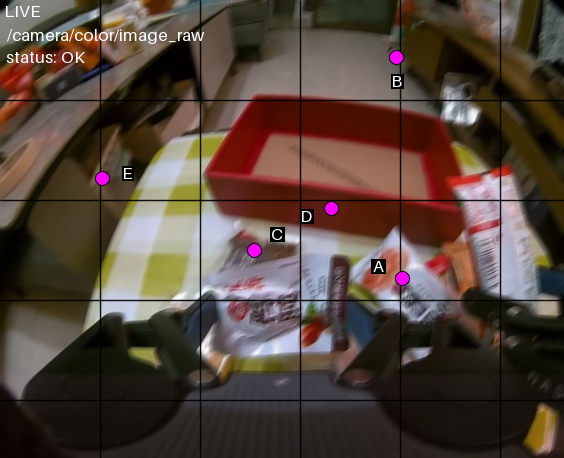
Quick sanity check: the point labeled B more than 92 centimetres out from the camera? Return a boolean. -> true
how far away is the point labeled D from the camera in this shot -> It's about 25.8 centimetres away.
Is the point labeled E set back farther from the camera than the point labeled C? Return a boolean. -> true
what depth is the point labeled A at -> The point labeled A sits about 21.2 centimetres away.
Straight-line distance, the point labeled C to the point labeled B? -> 175.0 centimetres
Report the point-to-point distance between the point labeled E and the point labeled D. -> That's roughly 37.0 centimetres.
